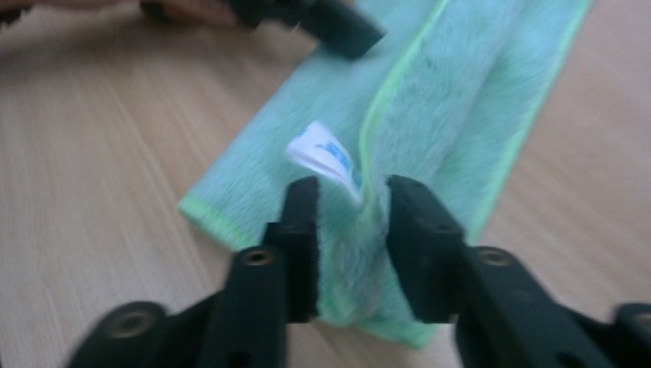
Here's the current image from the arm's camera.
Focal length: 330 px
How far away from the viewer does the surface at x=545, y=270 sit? 12.8 cm
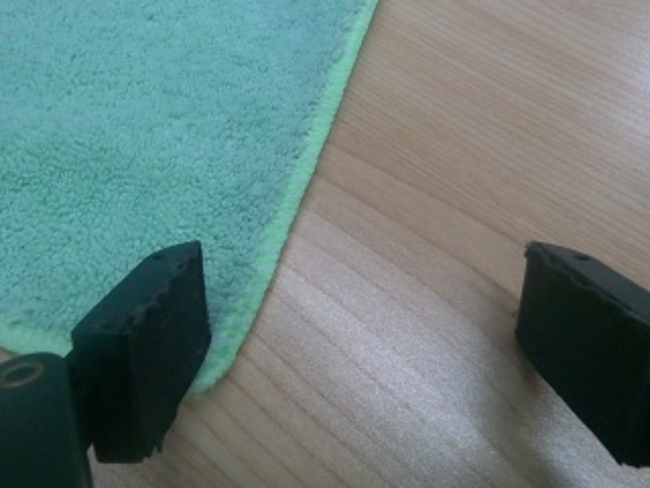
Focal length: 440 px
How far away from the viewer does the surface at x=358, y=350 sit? 10.2 cm
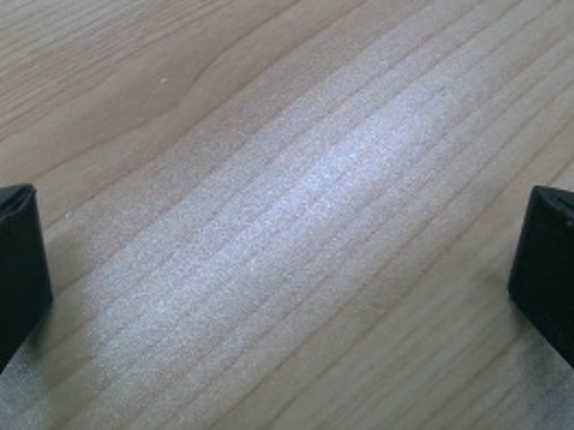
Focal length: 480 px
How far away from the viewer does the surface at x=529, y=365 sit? 9.6 cm
